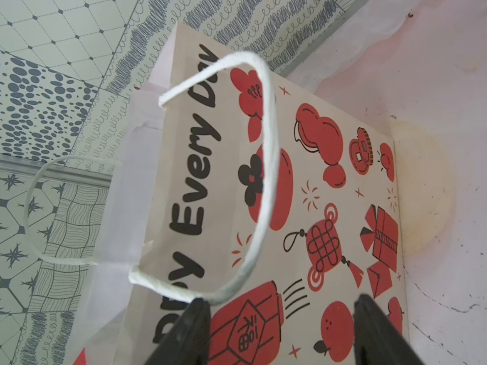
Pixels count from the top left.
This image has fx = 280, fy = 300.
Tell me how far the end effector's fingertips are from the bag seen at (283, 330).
9.1 cm
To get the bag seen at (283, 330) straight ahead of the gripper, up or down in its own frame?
down
